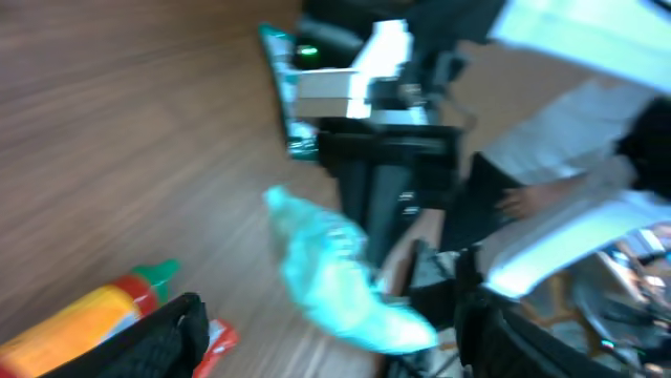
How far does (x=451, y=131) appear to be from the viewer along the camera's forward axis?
0.206m

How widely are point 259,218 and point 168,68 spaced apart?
23.7cm

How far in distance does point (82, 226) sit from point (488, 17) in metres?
0.367

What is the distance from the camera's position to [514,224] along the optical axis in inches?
16.10

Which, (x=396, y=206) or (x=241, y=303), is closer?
(x=396, y=206)

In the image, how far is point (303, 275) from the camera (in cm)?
16.7

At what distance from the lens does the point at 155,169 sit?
375 millimetres

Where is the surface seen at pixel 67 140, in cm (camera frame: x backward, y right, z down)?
(-33.0, -26.3, -4.8)

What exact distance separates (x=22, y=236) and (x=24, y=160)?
73 mm

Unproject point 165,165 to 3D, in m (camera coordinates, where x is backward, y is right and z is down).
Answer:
(-0.385, -0.194, -0.028)

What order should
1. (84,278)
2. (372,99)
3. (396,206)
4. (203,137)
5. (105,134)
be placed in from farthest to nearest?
1. (203,137)
2. (105,134)
3. (84,278)
4. (396,206)
5. (372,99)

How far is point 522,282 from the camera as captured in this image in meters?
0.393

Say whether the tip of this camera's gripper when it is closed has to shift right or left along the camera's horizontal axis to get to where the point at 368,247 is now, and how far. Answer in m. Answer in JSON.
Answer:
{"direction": "right", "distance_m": 0.021}

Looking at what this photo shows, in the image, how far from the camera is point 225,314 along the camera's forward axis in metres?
0.351

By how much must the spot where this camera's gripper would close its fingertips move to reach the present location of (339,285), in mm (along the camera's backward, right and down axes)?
(-73, 2, 13)

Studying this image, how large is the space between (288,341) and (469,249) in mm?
264

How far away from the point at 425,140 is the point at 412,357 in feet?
1.155

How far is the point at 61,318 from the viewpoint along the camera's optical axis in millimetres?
231

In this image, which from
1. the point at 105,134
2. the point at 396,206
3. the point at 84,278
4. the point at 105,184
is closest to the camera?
the point at 396,206

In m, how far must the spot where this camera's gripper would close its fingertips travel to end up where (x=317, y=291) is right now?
0.070

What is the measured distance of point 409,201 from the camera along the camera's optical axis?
21.9cm

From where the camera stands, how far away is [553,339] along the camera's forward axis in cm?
6.6

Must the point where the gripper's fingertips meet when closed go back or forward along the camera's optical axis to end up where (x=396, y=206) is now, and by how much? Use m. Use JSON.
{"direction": "forward", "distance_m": 0.112}

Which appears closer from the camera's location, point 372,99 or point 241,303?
point 372,99

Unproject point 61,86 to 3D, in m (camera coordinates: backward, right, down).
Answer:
(-0.349, -0.285, -0.107)

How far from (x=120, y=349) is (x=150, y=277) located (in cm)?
25.6

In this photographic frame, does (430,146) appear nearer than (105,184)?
Yes
